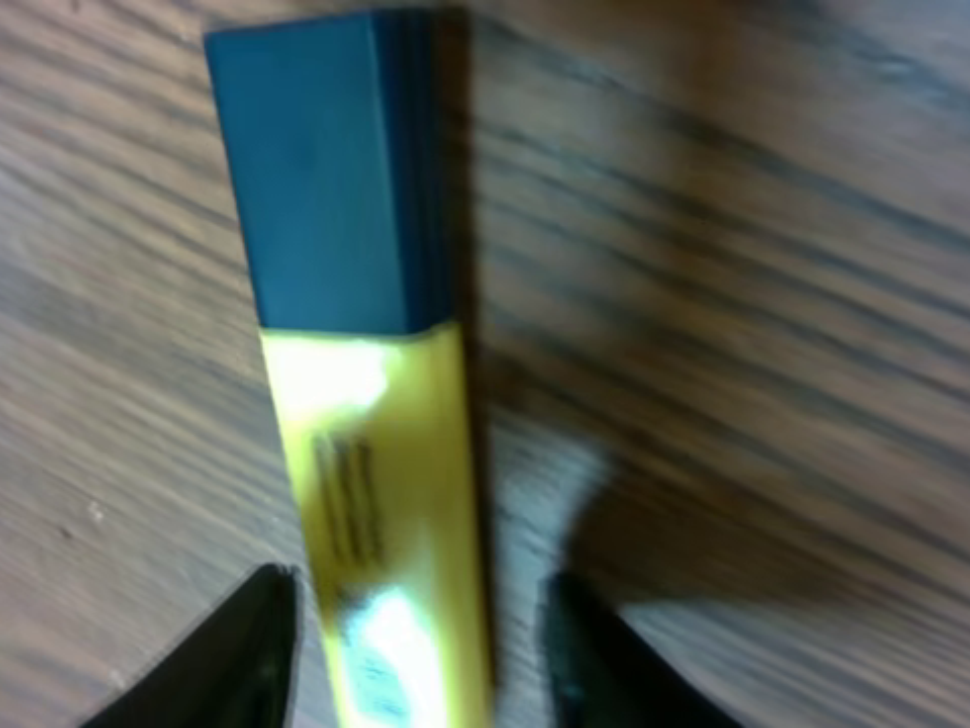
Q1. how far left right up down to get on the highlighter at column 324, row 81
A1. Translate 1.0 centimetres to the left and 6.9 centimetres up.

